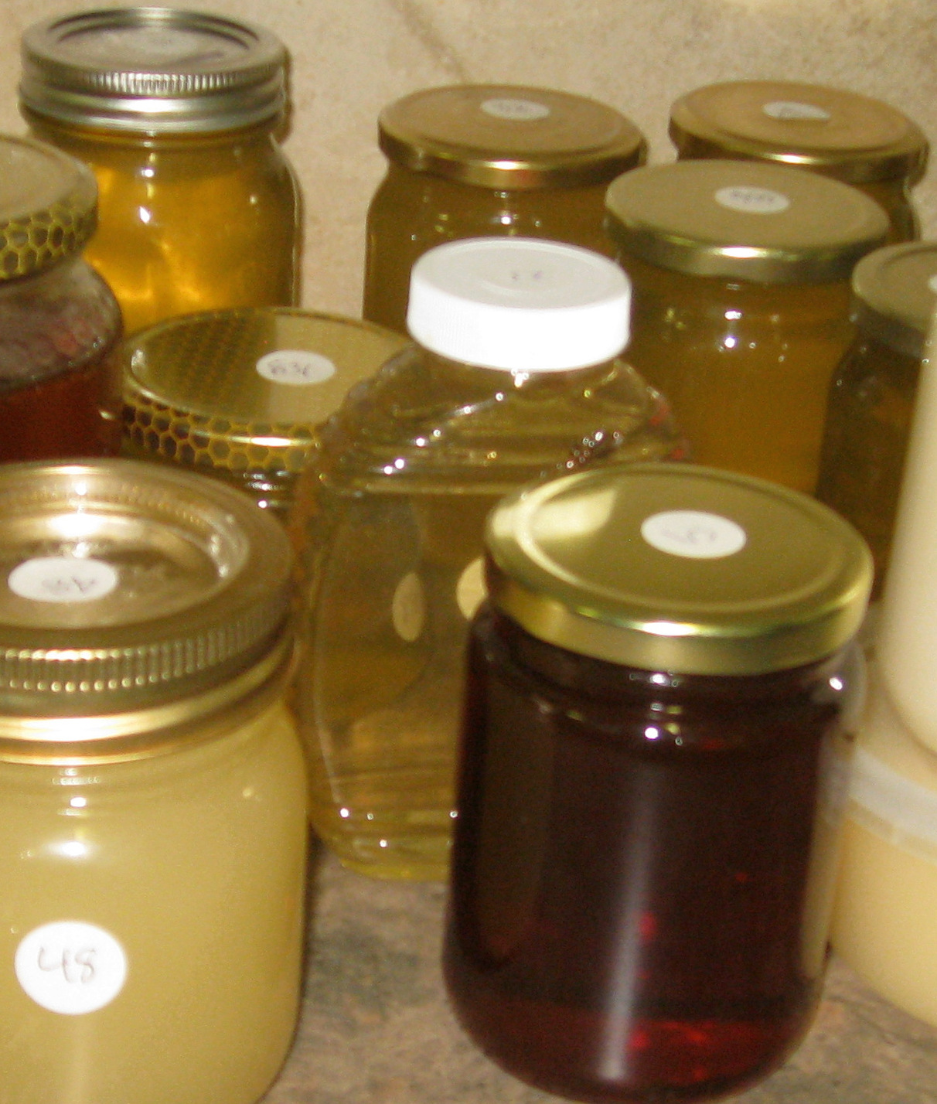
Query: Need to know how long the gold metal lid at x=679, y=570 is before moving on. Measure in centimeters.
Result: 7.5
Query: how long the honeycomb patterned lid at x=243, y=386 in real life
Measure in centimeters.
Result: 7.2
Query: Estimate the distance between the camera and the gold metal lid at x=679, y=570. Measure in centimeters.
Result: 47.0
Query: Estimate the physical length of the silver metal lid at x=152, y=69 from the picture. Measure in centimeters.
Result: 6.7
